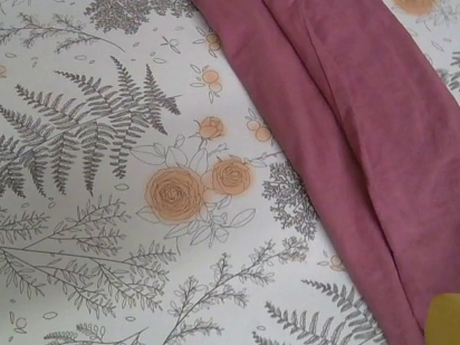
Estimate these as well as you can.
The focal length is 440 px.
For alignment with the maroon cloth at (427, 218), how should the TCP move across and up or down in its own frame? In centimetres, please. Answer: 15.5 to the right, 9.8 down
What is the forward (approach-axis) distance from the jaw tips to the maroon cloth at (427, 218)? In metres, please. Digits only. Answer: 0.185
